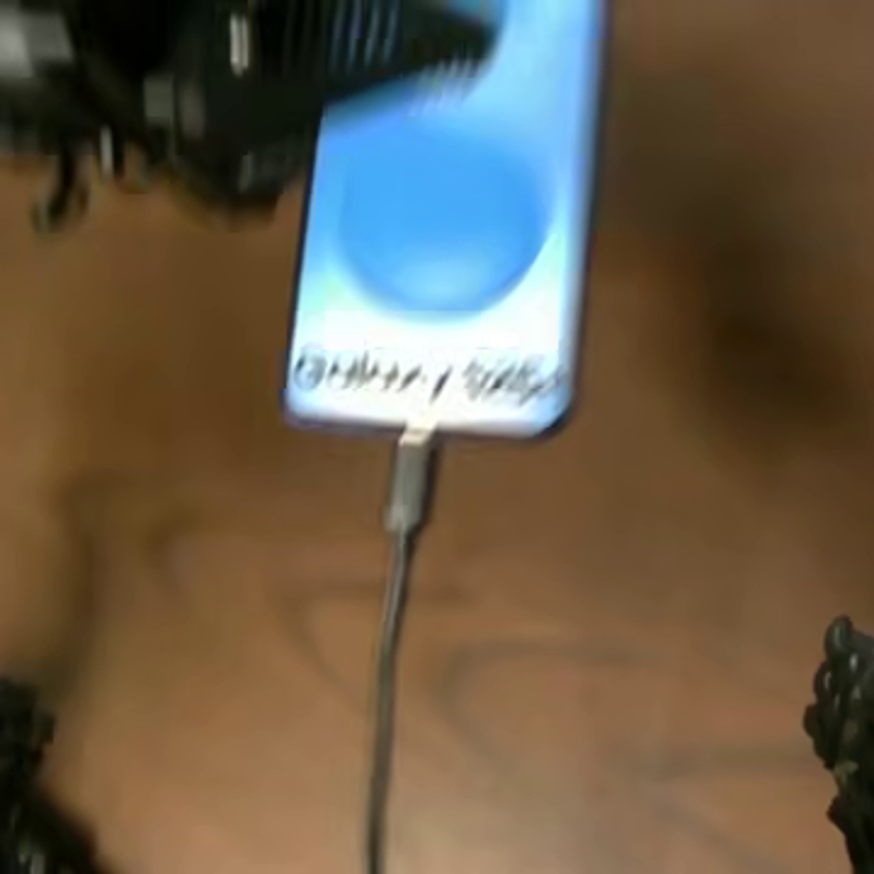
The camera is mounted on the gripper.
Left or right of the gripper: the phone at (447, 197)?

Hmm, right.

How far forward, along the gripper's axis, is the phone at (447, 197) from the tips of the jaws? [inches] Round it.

Roughly 6 inches ahead of the tips.

